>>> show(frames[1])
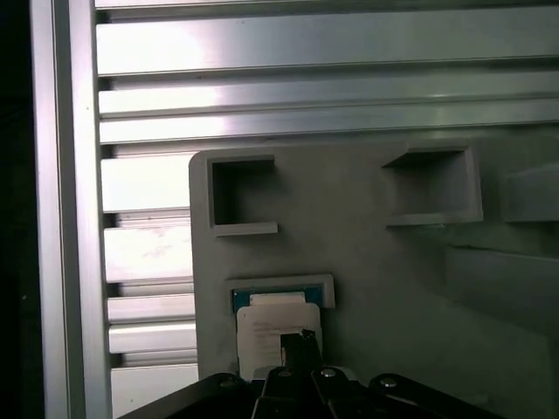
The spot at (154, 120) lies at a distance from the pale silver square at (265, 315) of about 12.8 centimeters.
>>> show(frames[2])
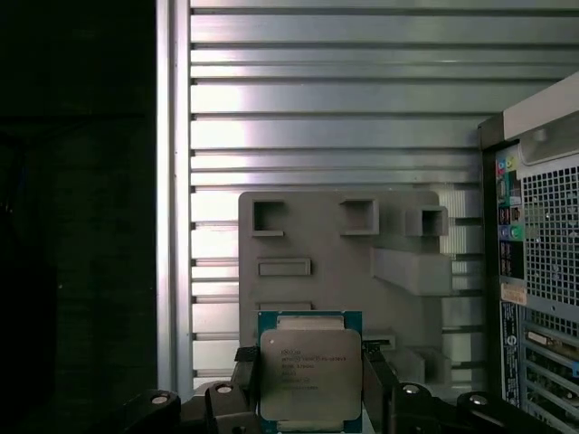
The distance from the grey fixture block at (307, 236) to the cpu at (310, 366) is 24.2 centimeters.
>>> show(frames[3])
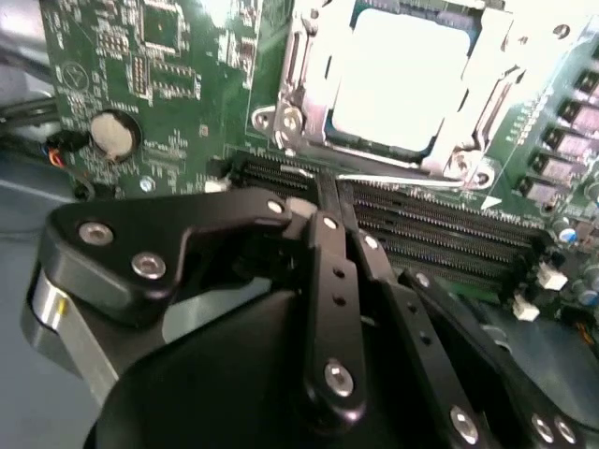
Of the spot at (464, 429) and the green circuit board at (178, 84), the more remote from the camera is the green circuit board at (178, 84).
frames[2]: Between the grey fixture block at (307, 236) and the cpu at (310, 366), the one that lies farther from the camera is the grey fixture block.
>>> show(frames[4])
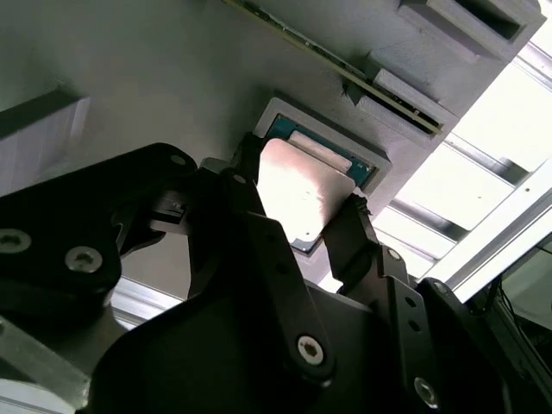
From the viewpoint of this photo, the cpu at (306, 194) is 14.5 centimeters away.
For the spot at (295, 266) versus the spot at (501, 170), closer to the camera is the spot at (295, 266).
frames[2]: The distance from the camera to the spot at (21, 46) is 122.2 centimeters.
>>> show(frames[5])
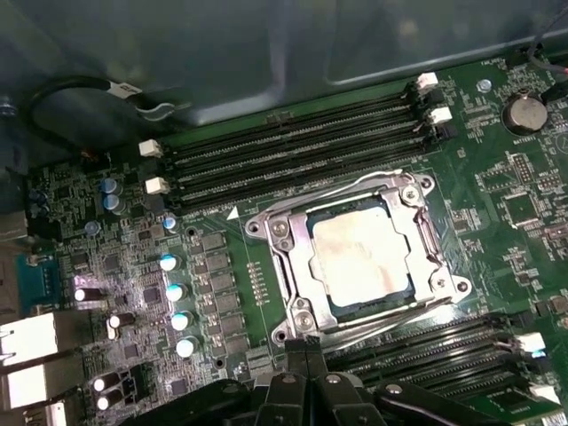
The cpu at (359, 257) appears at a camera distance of 17.2 centimeters.
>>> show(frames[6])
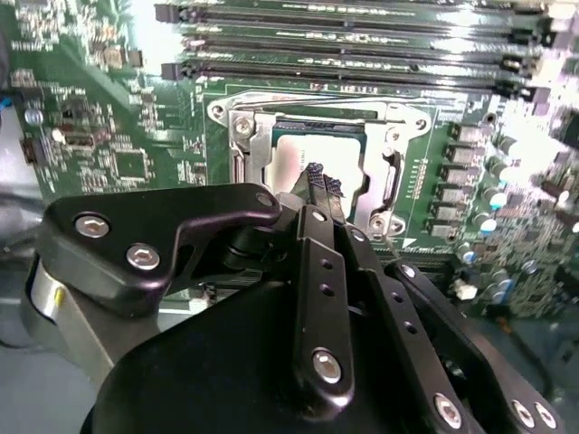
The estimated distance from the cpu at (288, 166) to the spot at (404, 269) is 7.7 centimeters.
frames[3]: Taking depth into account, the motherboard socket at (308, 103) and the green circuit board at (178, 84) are 5.6 centimeters apart.
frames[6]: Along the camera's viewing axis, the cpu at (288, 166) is 17.0 centimeters out.
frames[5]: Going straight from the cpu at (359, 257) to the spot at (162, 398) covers 11.6 centimeters.
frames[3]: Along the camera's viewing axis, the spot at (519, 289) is 16.3 centimeters out.
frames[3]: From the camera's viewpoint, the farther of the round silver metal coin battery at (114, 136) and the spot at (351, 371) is the round silver metal coin battery at (114, 136).
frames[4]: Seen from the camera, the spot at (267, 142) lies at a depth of 13.4 centimeters.
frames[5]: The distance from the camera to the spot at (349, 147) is 18.9 centimeters.
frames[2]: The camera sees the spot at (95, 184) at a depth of 121.9 centimeters.
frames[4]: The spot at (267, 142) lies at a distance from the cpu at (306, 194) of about 2.8 centimeters.
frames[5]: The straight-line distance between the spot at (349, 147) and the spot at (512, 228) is 9.5 centimeters.
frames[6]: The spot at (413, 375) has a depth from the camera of 6.9 centimeters.
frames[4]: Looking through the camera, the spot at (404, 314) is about 8.5 centimeters away.
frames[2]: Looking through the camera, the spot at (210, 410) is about 10.0 centimeters away.
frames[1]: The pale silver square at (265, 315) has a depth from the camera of 17.6 centimeters.
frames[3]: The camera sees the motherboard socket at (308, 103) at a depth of 14.2 centimeters.
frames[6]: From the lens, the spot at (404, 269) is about 11.7 centimeters away.
